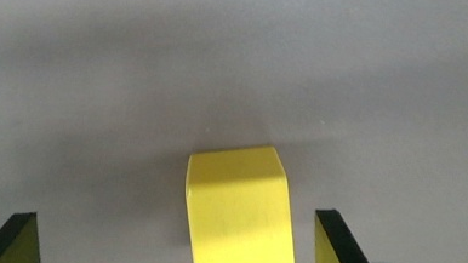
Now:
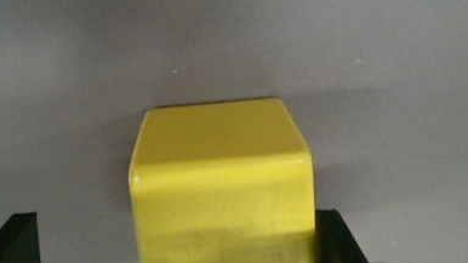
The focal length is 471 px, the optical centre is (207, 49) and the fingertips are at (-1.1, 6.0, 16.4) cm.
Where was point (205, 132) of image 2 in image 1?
[227, 166]
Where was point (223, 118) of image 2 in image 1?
[238, 158]
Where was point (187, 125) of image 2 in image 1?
[216, 162]
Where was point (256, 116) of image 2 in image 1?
[257, 156]
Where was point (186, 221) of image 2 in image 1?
[218, 218]
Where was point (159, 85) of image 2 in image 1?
[198, 137]
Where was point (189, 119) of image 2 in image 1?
[217, 159]
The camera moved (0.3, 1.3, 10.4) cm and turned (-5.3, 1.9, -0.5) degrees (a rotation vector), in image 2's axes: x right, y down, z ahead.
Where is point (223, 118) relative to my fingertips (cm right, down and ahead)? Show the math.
Same point in image 1: (238, 158)
Lens distortion: small
Corrected for the turn = (238, 158) rotated by (5.3, -1.9, 0.5) degrees = (221, 113)
Disparity in y = 113 - 118 = -5 px, too small to triangulate
Depth ≈ 15.7 cm
Right of the camera = (x - centre x) · depth / focal length = (223 - 207) · 15.7 / 471 = 0.5 cm
Down from the camera = (y - centre y) · depth / focal length = (118 - 49) · 15.7 / 471 = 2.3 cm
From the fingertips = (right, down, depth) - fingertips = (0.5, 2.3, 15.7) - (-1.1, 6.0, 16.4) = (1.6, -3.7, -0.7) cm
Between the fingers? no
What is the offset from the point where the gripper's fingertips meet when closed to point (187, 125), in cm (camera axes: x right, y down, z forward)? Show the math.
Same point in image 1: (216, 162)
Lens distortion: small, but the shift is too small to rely on once the turn is undone
Depth ≈ 15.3 cm
Right of the camera = (x - centre x) · depth / focal length = (187 - 207) · 15.3 / 471 = -0.6 cm
Down from the camera = (y - centre y) · depth / focal length = (125 - 49) · 15.3 / 471 = 2.5 cm
From the fingertips = (right, down, depth) - fingertips = (-0.6, 2.5, 15.3) - (-1.1, 6.0, 16.4) = (0.5, -3.5, -1.1) cm
Between the fingers? no
